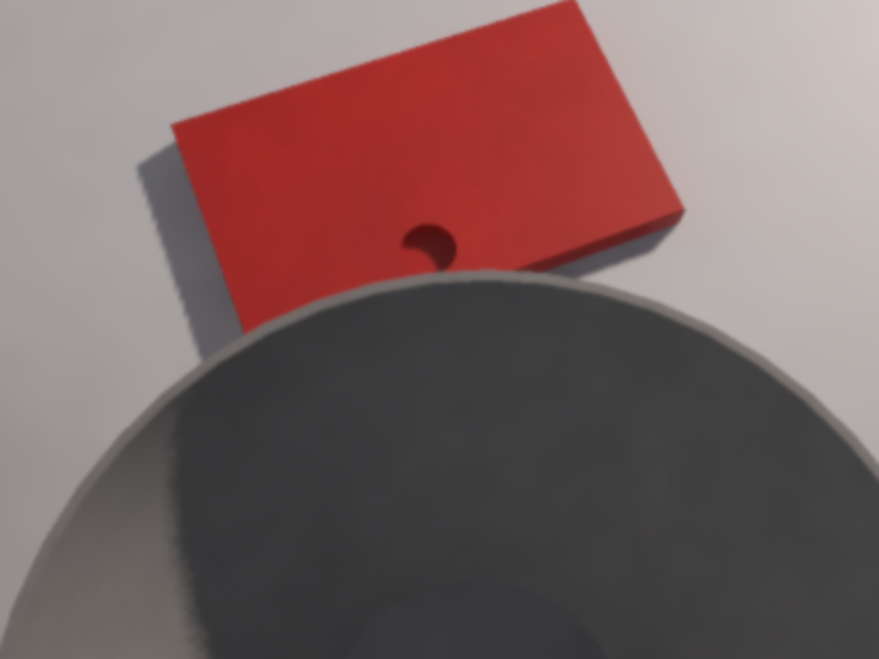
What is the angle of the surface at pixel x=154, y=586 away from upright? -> 29 degrees
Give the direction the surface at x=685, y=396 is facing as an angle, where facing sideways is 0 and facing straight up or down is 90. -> 21 degrees
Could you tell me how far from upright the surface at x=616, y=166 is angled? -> 90 degrees
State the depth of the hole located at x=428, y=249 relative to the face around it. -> 6mm
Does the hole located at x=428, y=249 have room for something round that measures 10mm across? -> yes
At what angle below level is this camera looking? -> 69 degrees
